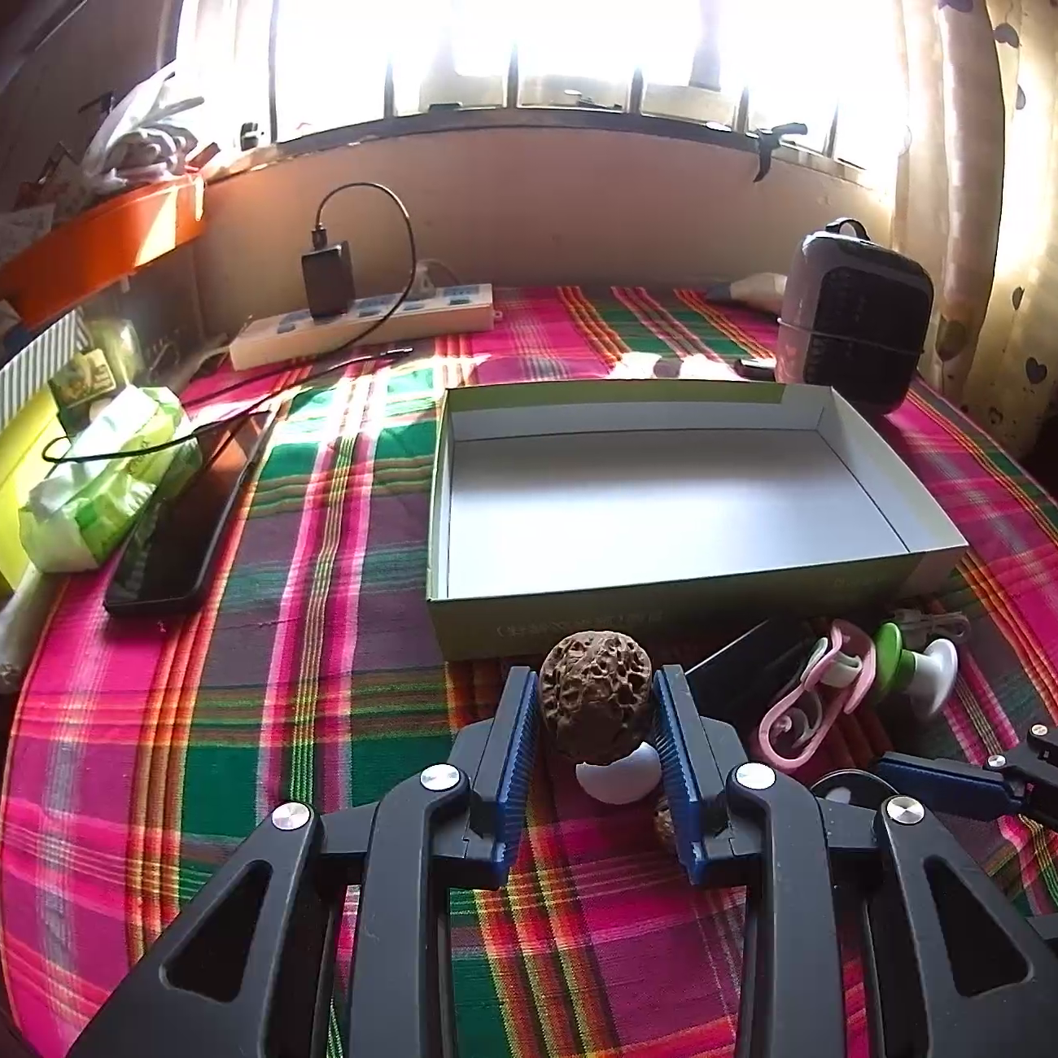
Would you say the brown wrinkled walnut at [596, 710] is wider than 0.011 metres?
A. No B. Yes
B

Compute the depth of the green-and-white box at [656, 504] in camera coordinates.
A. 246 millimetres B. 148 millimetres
A

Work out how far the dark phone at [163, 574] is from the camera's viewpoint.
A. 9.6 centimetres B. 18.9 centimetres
B

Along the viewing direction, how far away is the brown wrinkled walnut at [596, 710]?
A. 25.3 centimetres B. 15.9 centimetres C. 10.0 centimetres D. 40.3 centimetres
C

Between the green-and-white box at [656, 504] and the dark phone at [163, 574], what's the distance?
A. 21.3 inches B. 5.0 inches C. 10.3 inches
C

